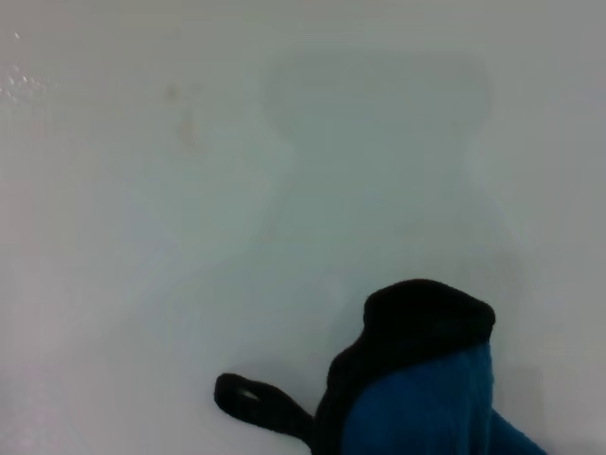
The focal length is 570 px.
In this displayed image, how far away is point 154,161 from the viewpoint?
21.4 centimetres

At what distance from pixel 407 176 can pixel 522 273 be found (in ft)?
0.186

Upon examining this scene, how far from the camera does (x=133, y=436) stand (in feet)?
0.663

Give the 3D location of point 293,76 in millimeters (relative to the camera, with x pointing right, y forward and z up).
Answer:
(-6, 220, 59)

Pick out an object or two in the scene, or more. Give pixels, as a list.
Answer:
- rag [426,398]

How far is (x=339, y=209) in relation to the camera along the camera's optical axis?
0.218 meters

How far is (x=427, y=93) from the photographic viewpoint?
8.78 inches

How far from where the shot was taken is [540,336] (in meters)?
0.216

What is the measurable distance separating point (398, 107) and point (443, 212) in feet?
0.145

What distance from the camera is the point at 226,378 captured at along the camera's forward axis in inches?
8.04

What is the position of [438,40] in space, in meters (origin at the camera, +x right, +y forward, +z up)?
(0.050, 0.225, 0.073)

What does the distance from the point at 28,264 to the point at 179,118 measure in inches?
2.98

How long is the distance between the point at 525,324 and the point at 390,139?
86mm

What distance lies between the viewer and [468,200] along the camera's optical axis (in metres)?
0.222

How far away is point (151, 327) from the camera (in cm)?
20.7
